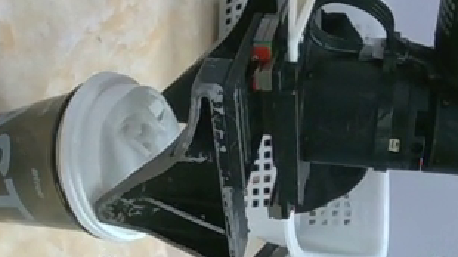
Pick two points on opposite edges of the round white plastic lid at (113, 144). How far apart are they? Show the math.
Physical size: about 8.3 cm
Edge pixels: (84, 228), (135, 83)
Size in the image = sqrt((135 - 84)^2 + (228 - 83)^2) = 154 px
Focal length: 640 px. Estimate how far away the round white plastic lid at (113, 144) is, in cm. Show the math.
Distance = focal length * physical size / size in the image = 640 * 8.3 / 154 = 34.5 cm
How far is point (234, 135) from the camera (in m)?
0.25
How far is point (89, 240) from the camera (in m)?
0.47
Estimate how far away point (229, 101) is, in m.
0.24
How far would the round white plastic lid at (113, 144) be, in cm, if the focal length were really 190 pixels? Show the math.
Distance = focal length * physical size / size in the image = 190 * 8.3 / 154 = 10.2 cm
